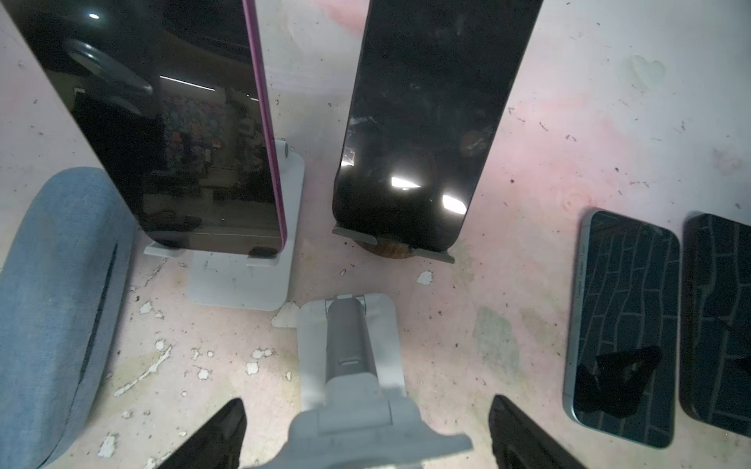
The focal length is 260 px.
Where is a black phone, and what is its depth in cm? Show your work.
Position in the image: (442, 52)
Edges: (352, 96), (496, 128)
Size in pixels = sqrt((496 - 352)^2 + (128 - 96)^2) = 148 px
Physical size: about 7.0 cm
Depth = focal length * physical size / size in pixels = 260 * 7.0 / 148 = 12.3 cm
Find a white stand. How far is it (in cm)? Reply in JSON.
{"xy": [233, 280], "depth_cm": 17.7}
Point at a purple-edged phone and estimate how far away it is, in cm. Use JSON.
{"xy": [152, 67], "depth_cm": 8.3}
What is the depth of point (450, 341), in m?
0.186
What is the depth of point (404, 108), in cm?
12.5
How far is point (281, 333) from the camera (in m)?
0.180
